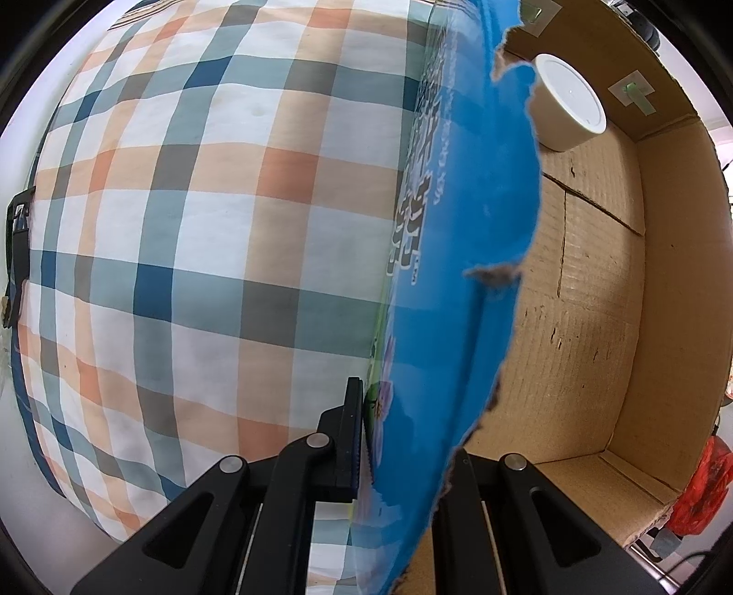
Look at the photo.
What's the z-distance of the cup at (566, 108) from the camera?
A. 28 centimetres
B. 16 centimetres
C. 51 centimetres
B
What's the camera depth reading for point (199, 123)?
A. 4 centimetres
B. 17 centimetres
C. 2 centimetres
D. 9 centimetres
B
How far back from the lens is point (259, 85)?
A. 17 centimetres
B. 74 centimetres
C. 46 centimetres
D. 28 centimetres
A
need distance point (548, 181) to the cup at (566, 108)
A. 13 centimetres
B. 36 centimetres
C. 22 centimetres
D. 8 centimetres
D
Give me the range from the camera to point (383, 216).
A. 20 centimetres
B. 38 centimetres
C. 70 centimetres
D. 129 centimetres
A
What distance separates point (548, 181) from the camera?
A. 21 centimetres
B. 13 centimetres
A
